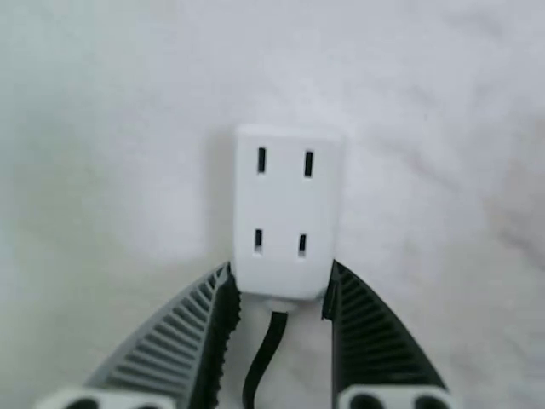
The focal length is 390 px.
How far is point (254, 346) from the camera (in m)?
0.141
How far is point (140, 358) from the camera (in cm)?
8.6
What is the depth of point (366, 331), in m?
0.092
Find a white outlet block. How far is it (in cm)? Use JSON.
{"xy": [288, 174], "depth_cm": 9.9}
